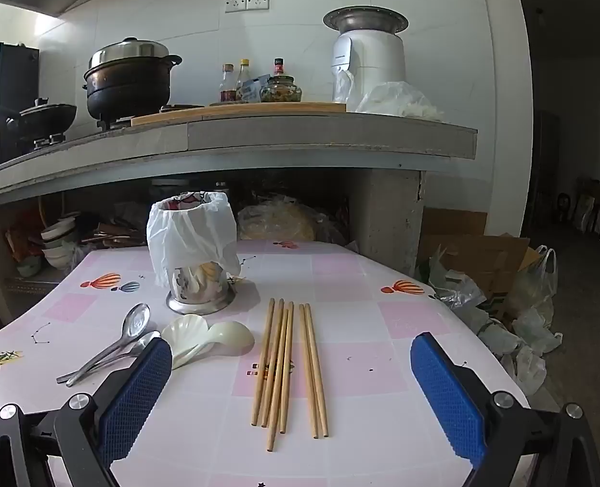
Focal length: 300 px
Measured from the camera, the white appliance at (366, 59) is seventy-four centimetres away.
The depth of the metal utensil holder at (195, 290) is forty-three centimetres.
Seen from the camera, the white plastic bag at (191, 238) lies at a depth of thirty-nine centimetres.
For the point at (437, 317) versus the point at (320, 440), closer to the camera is the point at (320, 440).
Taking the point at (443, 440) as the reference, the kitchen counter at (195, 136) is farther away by thirty-one centimetres.
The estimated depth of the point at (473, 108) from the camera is one hundred three centimetres.
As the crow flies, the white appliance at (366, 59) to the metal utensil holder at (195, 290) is seventy-eight centimetres.
